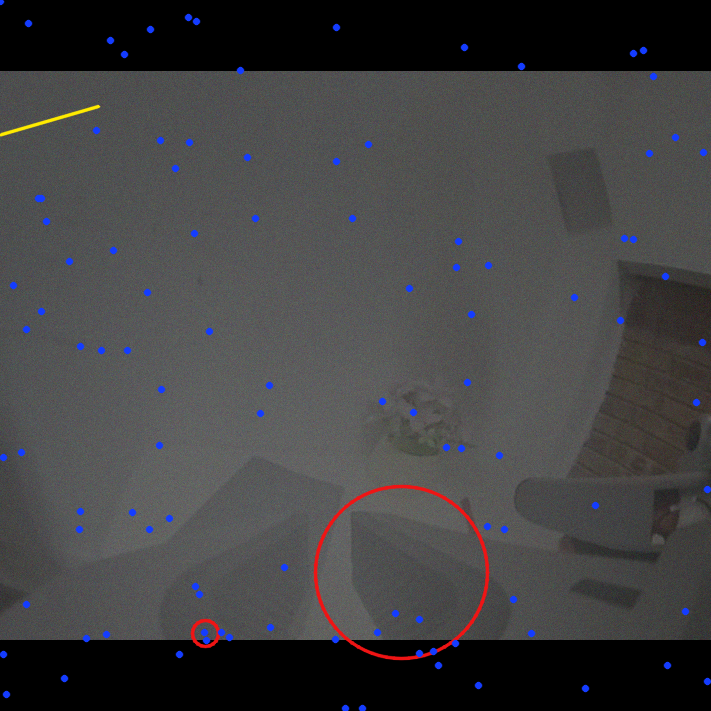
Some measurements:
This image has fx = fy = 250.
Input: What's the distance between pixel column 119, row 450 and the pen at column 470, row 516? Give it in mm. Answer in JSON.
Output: {"result_mm": 612}
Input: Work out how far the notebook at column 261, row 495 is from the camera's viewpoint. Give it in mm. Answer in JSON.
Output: {"result_mm": 300}
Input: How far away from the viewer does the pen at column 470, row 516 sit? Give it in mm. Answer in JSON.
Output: {"result_mm": 371}
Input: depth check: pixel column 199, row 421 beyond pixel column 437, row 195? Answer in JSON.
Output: {"result": false}
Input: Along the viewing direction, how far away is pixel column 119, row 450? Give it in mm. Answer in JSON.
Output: {"result_mm": 295}
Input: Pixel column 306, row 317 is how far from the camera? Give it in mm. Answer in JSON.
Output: {"result_mm": 395}
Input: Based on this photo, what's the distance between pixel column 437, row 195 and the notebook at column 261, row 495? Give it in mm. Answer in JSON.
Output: {"result_mm": 597}
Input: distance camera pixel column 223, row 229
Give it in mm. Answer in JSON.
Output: {"result_mm": 316}
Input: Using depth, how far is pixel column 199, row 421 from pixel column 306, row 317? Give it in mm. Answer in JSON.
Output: {"result_mm": 242}
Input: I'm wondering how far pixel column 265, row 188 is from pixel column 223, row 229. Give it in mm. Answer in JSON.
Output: {"result_mm": 86}
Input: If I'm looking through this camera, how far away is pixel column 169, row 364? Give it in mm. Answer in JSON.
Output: {"result_mm": 318}
